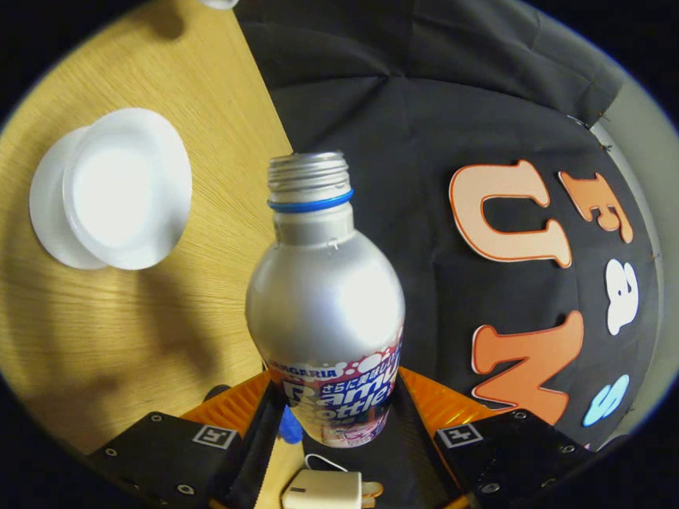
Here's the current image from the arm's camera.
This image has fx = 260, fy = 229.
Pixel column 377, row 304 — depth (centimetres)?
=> around 7.5 cm
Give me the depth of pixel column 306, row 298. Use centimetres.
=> around 7.0 cm
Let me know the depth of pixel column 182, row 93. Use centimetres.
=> around 16.4 cm
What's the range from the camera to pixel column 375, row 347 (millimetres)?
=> around 74 mm
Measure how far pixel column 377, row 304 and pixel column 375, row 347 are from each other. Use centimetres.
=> around 1.6 cm
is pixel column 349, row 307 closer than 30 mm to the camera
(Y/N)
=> N
